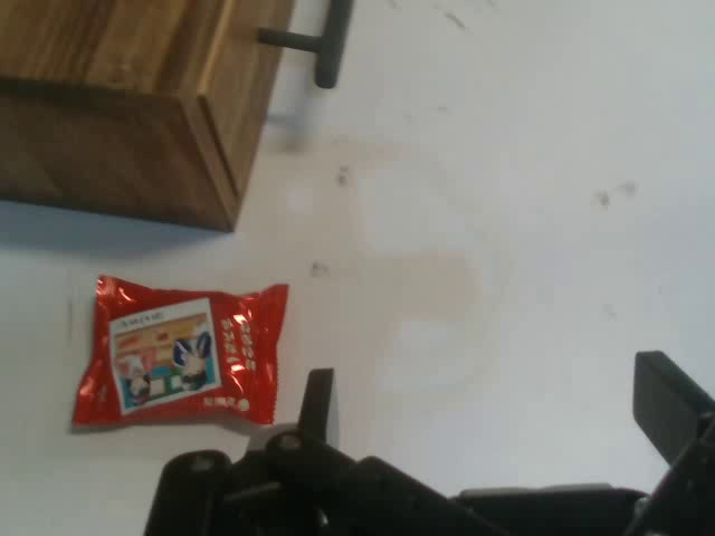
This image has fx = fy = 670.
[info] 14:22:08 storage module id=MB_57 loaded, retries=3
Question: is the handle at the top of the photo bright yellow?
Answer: no, it's dark, nearly black

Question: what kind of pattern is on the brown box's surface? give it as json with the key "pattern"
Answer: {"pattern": "wood grain"}

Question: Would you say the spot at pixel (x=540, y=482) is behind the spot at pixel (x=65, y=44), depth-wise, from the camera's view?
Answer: Yes

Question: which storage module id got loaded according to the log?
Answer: the storage module id that got loaded is MB_57.

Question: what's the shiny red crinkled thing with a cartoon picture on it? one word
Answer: packet

